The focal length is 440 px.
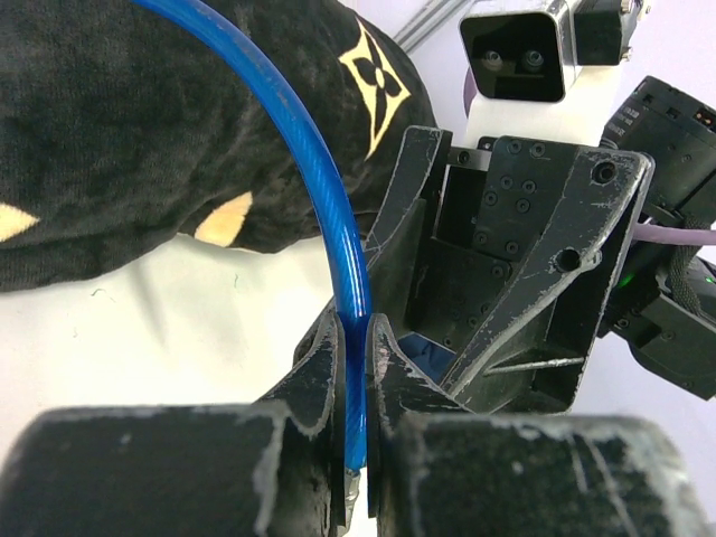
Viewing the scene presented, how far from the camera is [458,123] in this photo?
77.4 cm

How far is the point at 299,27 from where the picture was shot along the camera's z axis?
349 millimetres

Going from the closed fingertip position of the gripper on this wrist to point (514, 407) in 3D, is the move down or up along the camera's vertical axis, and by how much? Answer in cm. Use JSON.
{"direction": "down", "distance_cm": 3.5}

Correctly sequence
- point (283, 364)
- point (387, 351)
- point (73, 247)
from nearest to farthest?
1. point (387, 351)
2. point (73, 247)
3. point (283, 364)

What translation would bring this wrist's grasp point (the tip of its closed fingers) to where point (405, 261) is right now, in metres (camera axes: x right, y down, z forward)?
(0.020, -0.022, 0.045)

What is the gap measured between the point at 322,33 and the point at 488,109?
236 mm

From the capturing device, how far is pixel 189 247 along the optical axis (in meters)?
0.423

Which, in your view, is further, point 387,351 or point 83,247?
point 83,247

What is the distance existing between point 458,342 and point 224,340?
0.264 metres

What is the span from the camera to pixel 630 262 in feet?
0.812

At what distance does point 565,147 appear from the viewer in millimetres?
167

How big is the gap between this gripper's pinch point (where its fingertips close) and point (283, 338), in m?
0.325

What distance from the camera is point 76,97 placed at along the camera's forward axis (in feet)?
0.812

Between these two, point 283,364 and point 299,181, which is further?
point 283,364

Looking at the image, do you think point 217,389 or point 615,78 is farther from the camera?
point 217,389

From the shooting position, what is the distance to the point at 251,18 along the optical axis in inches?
12.27

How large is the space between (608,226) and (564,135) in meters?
0.058

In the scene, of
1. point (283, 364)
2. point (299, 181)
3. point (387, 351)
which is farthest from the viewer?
point (283, 364)

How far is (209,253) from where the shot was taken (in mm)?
439

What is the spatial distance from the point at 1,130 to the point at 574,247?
11.30 inches

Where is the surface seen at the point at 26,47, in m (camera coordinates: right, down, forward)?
(-0.186, -0.121, 0.238)

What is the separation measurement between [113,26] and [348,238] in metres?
0.227

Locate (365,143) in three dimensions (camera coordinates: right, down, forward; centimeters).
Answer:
(0.0, -12.6, 44.3)

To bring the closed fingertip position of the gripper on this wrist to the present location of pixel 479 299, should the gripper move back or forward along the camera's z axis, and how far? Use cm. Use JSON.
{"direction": "forward", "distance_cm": 4.7}

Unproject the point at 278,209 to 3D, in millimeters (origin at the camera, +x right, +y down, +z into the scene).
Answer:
(-81, -54, 409)

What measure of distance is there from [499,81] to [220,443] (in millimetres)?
198

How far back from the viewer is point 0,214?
239mm
